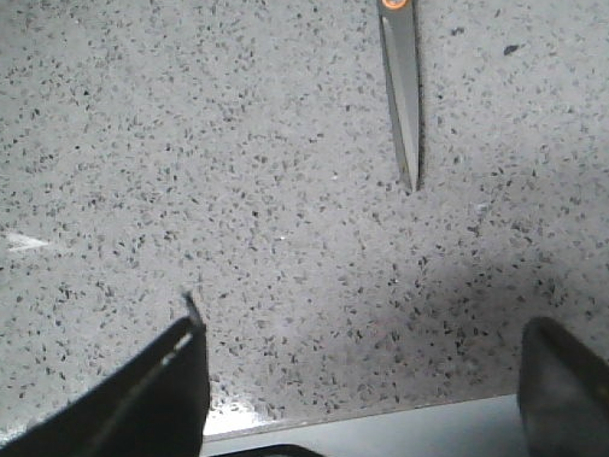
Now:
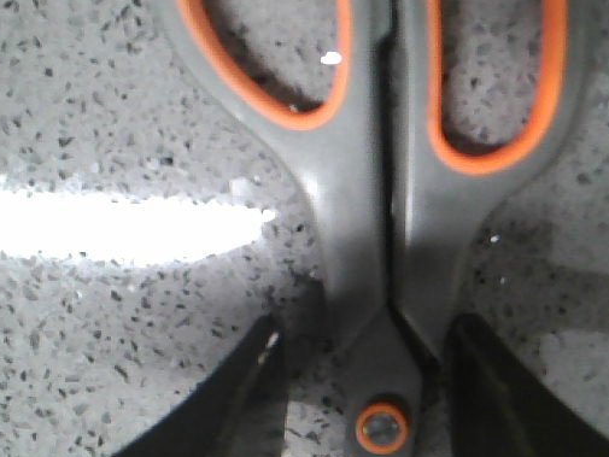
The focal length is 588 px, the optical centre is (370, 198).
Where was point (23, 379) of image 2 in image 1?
[212, 25]
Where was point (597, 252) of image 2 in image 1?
out of view
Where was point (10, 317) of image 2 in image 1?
out of view
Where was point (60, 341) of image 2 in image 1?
[230, 3]
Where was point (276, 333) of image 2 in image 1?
on the gripper
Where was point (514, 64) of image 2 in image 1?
out of view
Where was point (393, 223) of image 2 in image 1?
out of view
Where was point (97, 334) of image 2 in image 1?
out of view
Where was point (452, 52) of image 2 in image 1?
out of view
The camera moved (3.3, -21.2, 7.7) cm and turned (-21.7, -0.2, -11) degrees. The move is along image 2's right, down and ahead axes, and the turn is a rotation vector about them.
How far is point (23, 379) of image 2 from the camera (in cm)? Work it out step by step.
Same point in image 1: (212, 25)
Lens distortion: small
Corrected for the turn = (212, 25) rotated by (21.7, 0.2, 11) degrees = (247, -298)
Shift in y = -298 - 379 = -677 px
Pixels from centre = -298 - 198 = -496 px
Depth = (focal length * move down - pixels from centre * move ahead) / shift = (588 * (-21.2) - (-496) * 7.7) / (-677) = (-12465.6 - (-3819.2)) / (-677) = -8646.4 / (-677) = 12.8 cm
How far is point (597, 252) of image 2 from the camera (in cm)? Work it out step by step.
Same point in image 1: out of view, so can't triangulate
Depth ~ 12.4 cm
